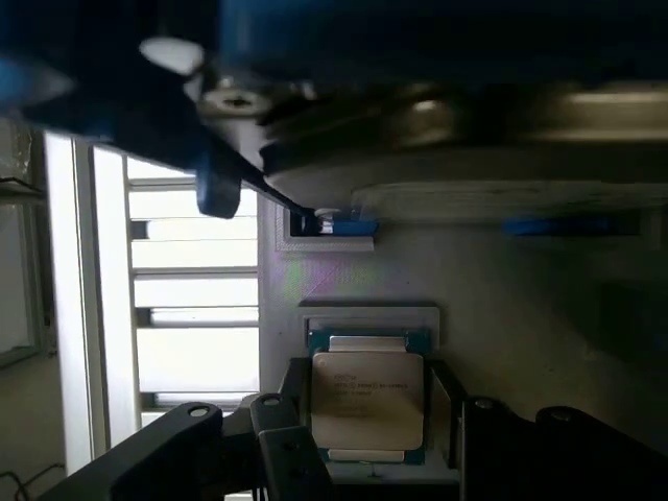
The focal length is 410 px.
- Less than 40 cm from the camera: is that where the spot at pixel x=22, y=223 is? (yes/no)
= no
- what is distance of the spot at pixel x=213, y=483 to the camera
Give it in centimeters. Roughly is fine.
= 10
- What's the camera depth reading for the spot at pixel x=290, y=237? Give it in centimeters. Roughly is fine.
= 14
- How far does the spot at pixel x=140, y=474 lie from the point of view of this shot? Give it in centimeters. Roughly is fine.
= 8
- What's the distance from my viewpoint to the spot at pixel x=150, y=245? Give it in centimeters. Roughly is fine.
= 19
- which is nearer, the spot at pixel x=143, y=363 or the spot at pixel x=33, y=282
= spot at pixel x=143, y=363
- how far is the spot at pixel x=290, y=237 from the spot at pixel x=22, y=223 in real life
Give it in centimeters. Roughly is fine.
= 106
